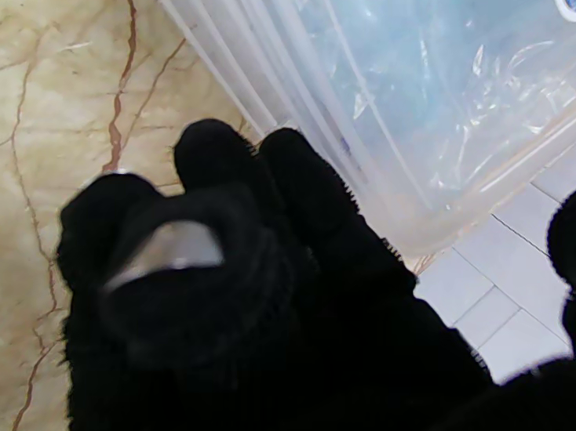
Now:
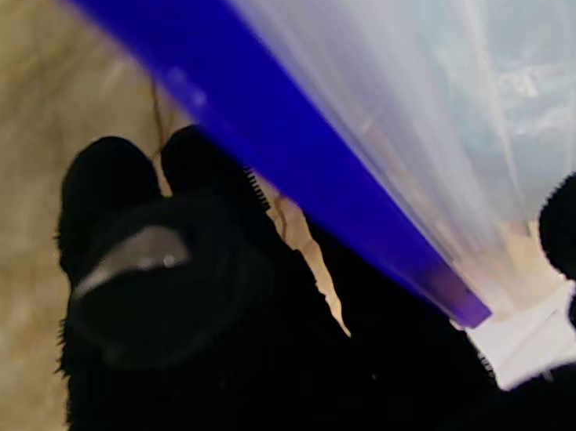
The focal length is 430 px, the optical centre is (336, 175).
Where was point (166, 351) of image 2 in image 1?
on the gripper
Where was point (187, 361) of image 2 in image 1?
on the gripper
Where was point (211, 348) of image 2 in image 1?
on the gripper
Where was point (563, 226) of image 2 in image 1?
on the gripper
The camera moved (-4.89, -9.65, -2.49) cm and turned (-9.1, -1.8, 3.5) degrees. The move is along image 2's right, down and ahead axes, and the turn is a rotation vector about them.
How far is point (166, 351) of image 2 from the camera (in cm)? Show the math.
Match in image 1: it moves with the camera, so can't triangulate
Depth by eye ≈ 6.5 cm
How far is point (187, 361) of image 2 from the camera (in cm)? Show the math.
Match in image 1: it moves with the camera, so can't triangulate
Depth by eye ≈ 6.5 cm
